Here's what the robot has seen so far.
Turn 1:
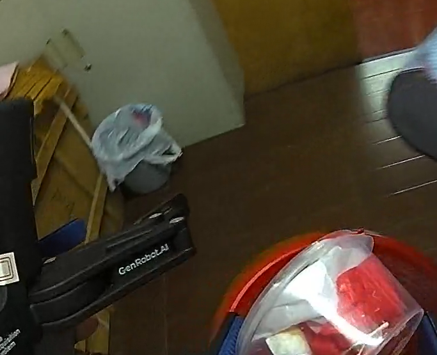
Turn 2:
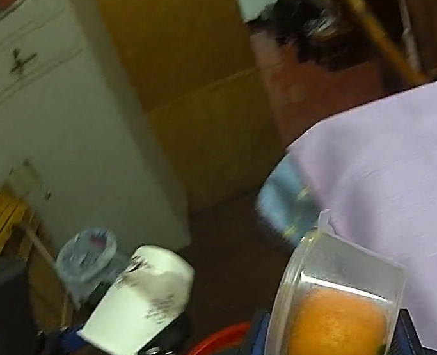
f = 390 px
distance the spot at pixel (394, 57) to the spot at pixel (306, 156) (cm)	50.0
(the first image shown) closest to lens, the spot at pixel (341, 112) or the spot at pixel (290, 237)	spot at pixel (290, 237)
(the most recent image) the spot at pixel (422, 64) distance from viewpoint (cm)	90.9
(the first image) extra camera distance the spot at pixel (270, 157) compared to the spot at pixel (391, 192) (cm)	28.1
